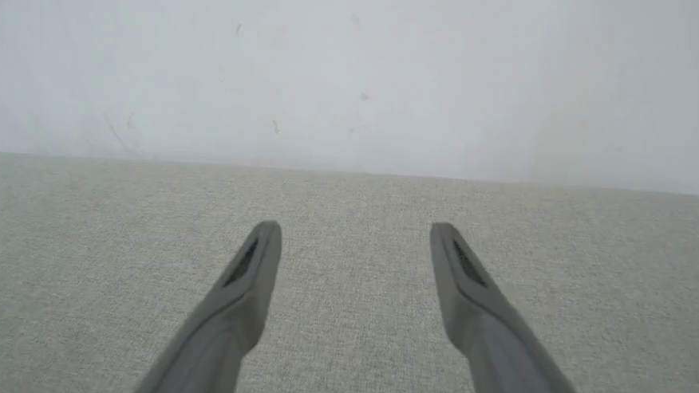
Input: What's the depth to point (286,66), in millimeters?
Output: 487 mm.
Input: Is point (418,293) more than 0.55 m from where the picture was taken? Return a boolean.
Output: False
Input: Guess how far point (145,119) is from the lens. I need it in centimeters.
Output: 57.6 cm.
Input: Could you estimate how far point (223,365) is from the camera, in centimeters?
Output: 7.1 cm.
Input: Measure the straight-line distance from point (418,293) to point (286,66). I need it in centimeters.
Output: 34.7 cm.
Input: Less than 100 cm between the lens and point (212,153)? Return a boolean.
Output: True
